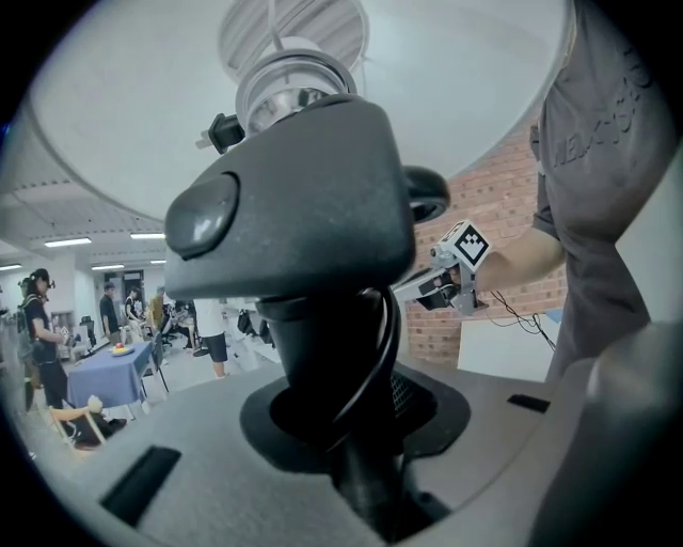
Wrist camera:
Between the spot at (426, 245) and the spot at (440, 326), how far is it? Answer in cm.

57.9 centimetres

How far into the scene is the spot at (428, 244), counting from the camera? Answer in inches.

40.8 inches

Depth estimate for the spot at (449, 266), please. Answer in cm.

24.9 centimetres

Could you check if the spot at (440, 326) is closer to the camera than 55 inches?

yes

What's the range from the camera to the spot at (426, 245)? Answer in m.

1.044 metres

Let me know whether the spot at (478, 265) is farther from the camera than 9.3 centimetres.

yes

